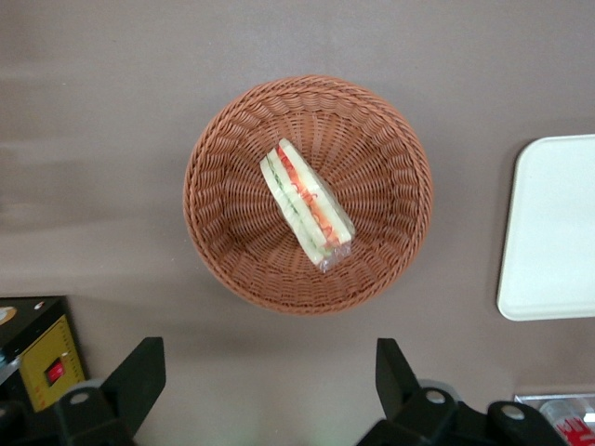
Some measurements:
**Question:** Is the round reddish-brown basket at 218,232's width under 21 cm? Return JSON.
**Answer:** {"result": false}

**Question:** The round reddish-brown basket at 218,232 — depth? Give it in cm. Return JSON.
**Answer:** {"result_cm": 46.5}

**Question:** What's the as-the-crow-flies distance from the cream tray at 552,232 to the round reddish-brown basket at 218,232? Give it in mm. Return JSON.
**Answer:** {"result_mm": 452}

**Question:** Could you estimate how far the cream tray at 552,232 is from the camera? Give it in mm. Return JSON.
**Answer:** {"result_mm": 492}

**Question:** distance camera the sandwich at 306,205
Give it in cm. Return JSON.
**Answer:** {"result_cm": 38.3}

